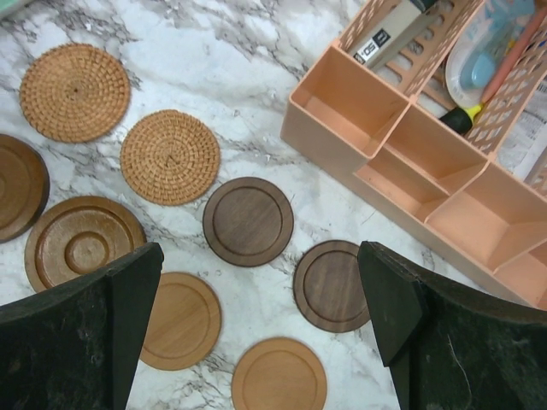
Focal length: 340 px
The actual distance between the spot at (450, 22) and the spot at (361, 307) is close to 34 cm.
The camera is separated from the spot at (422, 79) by 30 cm.
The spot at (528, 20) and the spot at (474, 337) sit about 46 cm from each other.
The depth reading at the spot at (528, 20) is 38 cm.
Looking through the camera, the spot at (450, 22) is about 38 cm away.
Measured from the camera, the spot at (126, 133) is 34 cm away.
